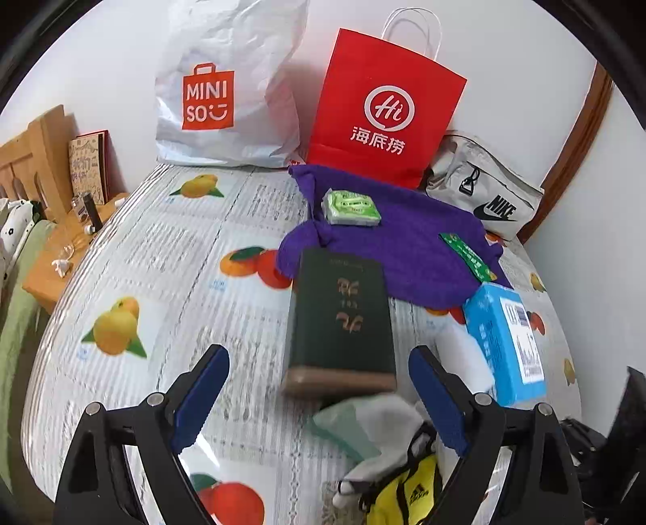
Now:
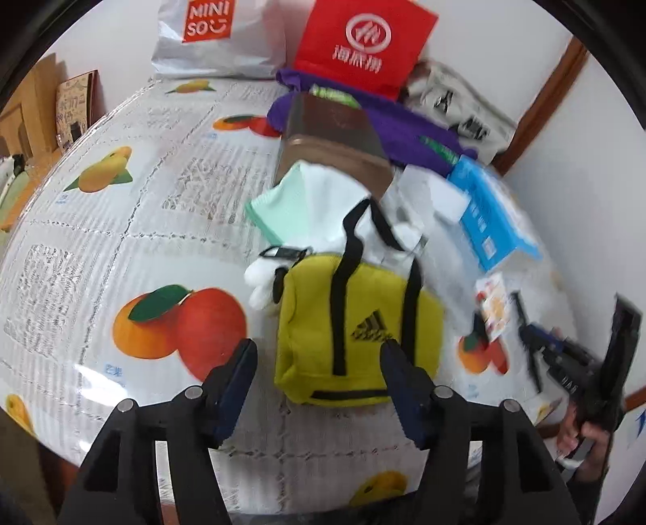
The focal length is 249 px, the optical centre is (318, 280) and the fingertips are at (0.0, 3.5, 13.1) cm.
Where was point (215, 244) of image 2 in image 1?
[234, 446]
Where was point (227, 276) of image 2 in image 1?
[248, 474]
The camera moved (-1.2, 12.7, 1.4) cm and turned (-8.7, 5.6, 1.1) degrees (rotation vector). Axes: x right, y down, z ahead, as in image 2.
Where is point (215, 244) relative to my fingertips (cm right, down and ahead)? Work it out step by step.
Match in image 1: (234, 446)
Lens distortion: too large to triangulate
Depth by eye ≈ 15.1 cm
Right of the camera ≈ -6.7 cm
Down from the camera ≈ -2.4 cm
From the fingertips = (right, down, depth) − fingertips = (-6.7, -2.4, 15.1) − (0.0, 3.5, 13.1) = (-6.7, -5.9, 2.0) cm
Between the fingers? no
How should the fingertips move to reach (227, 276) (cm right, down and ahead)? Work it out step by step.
Match in image 1: (248, 474)
Lens distortion: too large to triangulate
Depth by eye ≈ 14.3 cm
Right of the camera ≈ -5.5 cm
Down from the camera ≈ -0.2 cm
From the fingertips = (right, down, depth) − fingertips = (-5.5, -0.2, 14.3) − (0.0, 3.5, 13.1) = (-5.5, -3.7, 1.2) cm
Between the fingers? no
